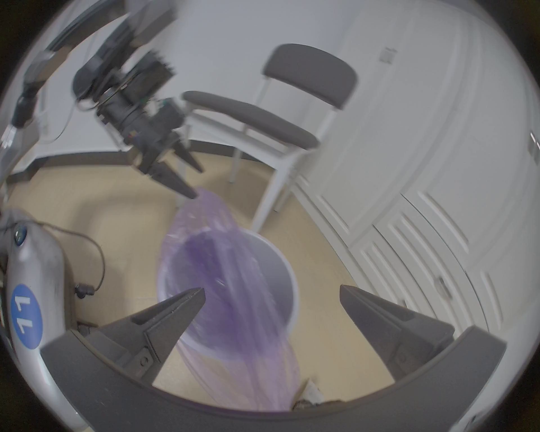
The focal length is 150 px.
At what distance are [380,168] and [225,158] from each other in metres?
1.030

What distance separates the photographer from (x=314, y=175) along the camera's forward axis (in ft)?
2.879

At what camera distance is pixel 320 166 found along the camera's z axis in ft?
2.727

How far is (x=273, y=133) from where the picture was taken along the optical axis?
0.870 feet

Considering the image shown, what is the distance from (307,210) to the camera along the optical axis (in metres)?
0.950

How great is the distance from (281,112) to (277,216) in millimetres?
721

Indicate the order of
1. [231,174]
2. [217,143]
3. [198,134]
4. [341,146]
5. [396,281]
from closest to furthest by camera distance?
[396,281], [341,146], [231,174], [198,134], [217,143]

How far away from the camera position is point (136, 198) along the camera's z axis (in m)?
0.486

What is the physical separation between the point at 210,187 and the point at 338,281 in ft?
2.638

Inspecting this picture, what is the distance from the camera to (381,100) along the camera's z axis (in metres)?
0.467

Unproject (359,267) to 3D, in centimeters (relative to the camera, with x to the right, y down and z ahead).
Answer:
(44.5, 25.6, 63.7)

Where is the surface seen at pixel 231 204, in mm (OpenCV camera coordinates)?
(-192, -61, 714)

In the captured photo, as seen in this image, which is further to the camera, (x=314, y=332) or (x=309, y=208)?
(x=309, y=208)

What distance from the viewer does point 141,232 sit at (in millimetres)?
408

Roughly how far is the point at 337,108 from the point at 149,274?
2.895ft

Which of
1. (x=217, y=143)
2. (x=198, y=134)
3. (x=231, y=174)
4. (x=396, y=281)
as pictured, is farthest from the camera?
(x=217, y=143)

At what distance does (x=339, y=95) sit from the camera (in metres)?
0.432

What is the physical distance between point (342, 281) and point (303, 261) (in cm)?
23.4

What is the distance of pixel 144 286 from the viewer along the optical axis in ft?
1.003

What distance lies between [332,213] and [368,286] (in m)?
0.422

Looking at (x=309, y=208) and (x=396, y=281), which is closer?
(x=396, y=281)

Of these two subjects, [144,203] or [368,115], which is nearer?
[144,203]

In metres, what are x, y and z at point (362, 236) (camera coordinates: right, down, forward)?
(0.440, 0.094, 0.626)
